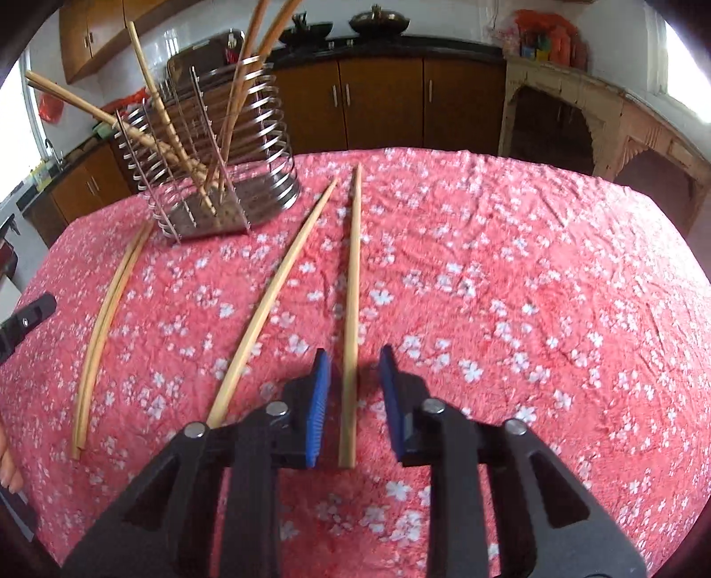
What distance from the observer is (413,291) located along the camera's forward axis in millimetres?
153

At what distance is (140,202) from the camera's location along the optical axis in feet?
0.972

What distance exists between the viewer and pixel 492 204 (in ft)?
0.686

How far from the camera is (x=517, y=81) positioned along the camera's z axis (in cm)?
72.7

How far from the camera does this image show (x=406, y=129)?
1.122 meters

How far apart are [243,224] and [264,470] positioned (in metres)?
0.185

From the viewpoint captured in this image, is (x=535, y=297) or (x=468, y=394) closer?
(x=468, y=394)

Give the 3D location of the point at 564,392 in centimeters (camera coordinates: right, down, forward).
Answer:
(10.8, 5.3, 10.2)

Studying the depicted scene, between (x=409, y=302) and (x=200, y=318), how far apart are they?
0.128 meters

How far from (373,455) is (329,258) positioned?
0.394 ft

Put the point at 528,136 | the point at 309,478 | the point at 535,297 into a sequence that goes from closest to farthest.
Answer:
the point at 309,478
the point at 535,297
the point at 528,136

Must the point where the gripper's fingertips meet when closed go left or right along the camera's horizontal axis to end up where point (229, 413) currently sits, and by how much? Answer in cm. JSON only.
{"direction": "left", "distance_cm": 6.2}

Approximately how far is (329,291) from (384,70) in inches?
47.67

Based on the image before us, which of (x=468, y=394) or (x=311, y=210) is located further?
(x=311, y=210)

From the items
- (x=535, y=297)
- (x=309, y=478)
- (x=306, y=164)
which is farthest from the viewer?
(x=306, y=164)

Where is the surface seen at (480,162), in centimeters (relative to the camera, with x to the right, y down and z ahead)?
(14.3, -14.6, 26.3)

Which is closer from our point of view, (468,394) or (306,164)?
(468,394)

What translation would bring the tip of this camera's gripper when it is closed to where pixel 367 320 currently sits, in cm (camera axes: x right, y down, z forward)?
(0.6, -2.1, 1.4)

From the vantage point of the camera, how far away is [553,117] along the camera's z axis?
900 millimetres

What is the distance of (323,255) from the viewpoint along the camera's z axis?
0.179 meters

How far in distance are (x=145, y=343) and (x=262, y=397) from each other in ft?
0.330

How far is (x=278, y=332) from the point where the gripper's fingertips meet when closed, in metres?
0.046

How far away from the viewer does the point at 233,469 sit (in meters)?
0.052

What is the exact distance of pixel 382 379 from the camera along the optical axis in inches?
4.07

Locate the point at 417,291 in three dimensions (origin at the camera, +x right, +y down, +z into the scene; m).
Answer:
(0.036, 0.001, 0.153)

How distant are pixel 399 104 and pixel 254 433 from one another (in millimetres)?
1320

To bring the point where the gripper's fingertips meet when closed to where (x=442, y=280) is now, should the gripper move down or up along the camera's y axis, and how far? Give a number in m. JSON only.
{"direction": "up", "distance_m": 0.042}
